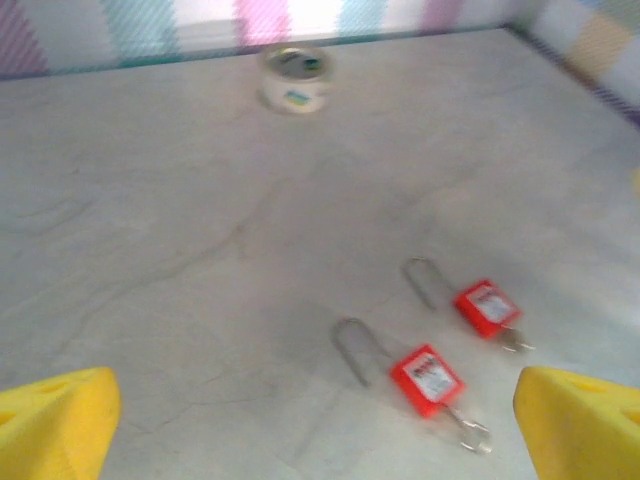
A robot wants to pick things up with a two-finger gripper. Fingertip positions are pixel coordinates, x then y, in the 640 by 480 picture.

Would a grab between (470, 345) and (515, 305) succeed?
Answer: Yes

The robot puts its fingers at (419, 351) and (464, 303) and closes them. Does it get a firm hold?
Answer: No

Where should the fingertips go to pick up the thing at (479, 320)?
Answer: [[439, 303], [524, 320]]

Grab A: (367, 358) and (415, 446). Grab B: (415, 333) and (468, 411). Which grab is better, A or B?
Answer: B

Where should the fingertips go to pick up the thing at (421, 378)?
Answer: [[396, 403], [449, 363]]

